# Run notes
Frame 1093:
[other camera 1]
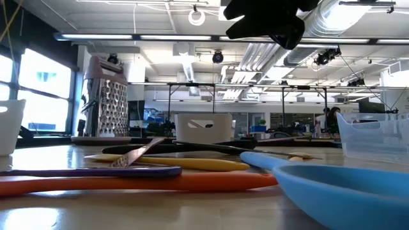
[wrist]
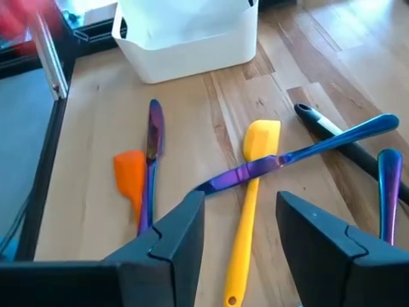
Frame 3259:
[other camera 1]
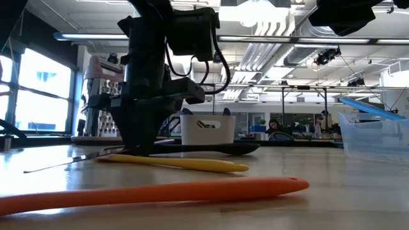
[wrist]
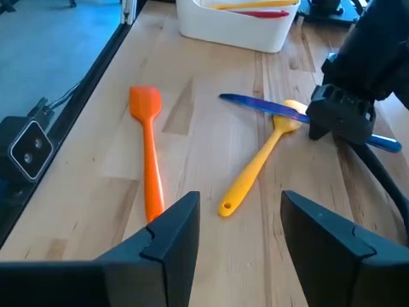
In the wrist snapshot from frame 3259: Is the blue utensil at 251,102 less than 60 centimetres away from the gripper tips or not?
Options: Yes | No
Yes
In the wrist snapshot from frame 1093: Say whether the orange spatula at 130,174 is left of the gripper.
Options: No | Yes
Yes
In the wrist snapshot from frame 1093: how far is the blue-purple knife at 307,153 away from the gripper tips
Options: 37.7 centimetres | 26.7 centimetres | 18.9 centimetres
18.9 centimetres
